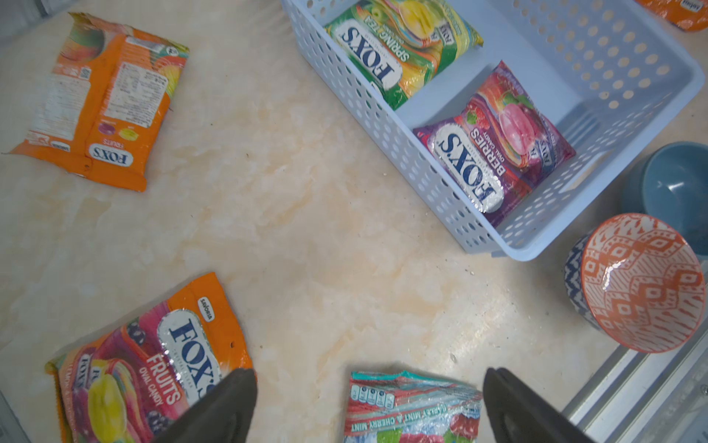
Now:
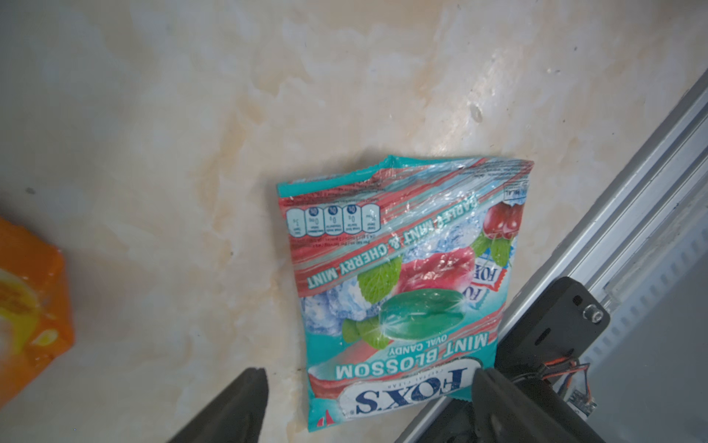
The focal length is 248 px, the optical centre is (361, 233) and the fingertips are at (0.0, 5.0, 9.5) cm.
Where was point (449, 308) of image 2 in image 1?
out of view
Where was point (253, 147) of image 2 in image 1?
[346, 349]
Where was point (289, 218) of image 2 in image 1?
[352, 389]
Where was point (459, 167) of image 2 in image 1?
[440, 385]
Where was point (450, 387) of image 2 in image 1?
out of view
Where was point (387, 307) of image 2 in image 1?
out of view
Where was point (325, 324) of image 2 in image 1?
out of view
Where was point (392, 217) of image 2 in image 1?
[400, 403]
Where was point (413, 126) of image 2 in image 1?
[419, 357]
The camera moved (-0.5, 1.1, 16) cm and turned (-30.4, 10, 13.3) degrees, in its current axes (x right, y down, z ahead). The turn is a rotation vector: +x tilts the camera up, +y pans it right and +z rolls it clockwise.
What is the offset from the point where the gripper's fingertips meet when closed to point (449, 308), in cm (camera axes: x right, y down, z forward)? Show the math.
In image 1: out of view, so can't triangulate
Depth ≈ 13.6 cm
Right of the camera ≈ 4.8 cm
Down from the camera ≈ 3.8 cm
From the fingertips = (right, down, depth) - fingertips = (4.8, 3.8, 13.6) - (0.0, 5.0, 9.5) = (4.8, -1.2, 4.1) cm
Between the fingers? no
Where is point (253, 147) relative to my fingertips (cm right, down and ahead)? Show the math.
In image 1: (346, 349)
Lens distortion: small, but non-square pixels can throw off triangulation
Depth ≈ 10.8 cm
Right of the camera ≈ -4.7 cm
Down from the camera ≈ -3.5 cm
From the fingertips = (right, down, depth) - fingertips = (-4.7, -3.5, 10.8) - (0.0, 5.0, 9.5) = (-4.7, -8.5, 1.3) cm
Between the fingers? no
